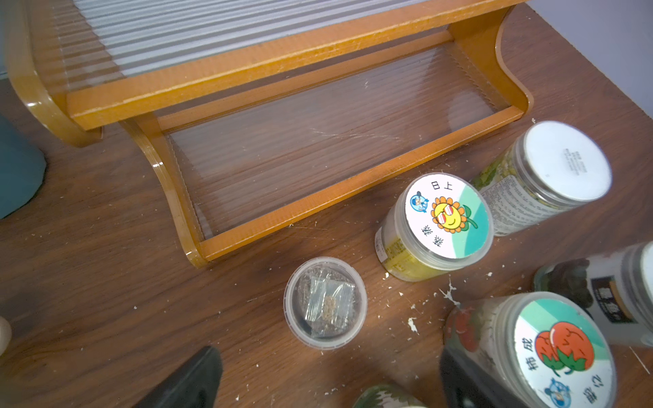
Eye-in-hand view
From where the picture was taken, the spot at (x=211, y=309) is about 23.8 cm away.
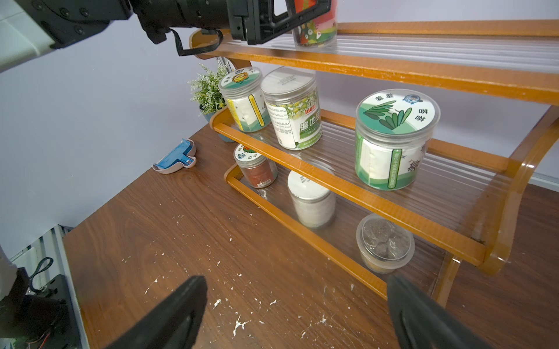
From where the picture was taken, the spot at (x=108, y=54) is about 52.7 cm away.
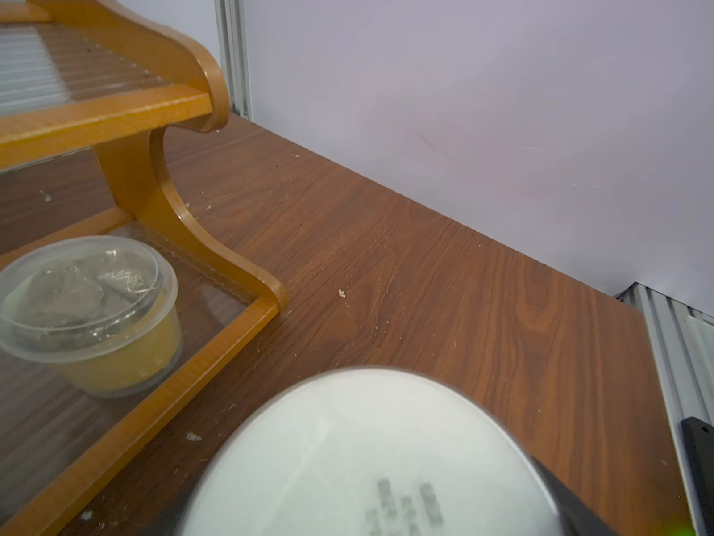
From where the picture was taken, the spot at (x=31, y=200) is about 31.7 cm away.
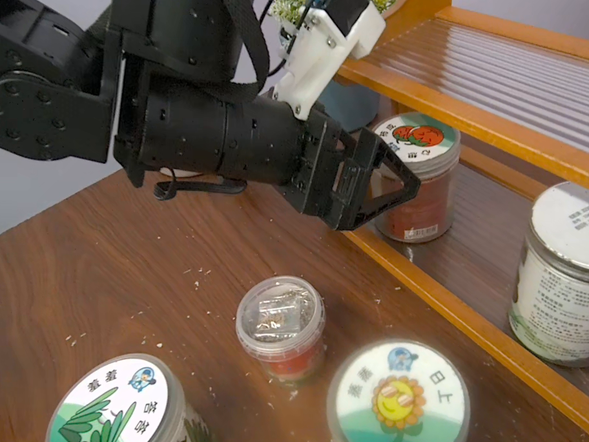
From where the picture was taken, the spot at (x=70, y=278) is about 53.6 cm away.
